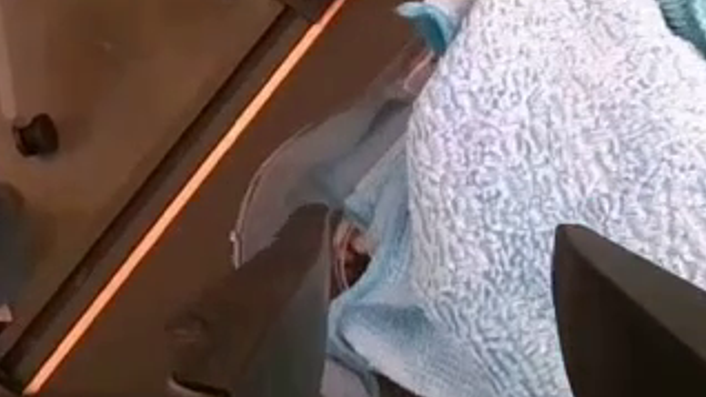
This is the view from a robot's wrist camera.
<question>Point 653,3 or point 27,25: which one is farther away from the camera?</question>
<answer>Point 27,25.</answer>
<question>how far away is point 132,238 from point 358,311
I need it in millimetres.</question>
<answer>That's roughly 119 mm.</answer>
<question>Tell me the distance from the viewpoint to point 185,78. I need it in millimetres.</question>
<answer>It's 1088 mm away.</answer>
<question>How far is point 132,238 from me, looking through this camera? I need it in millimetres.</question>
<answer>267 mm.</answer>
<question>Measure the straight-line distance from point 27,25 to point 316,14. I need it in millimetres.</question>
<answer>Somewhere around 987 mm.</answer>
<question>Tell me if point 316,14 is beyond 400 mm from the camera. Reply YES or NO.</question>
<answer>NO</answer>
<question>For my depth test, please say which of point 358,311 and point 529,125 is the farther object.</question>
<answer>Point 358,311 is the more distant one.</answer>
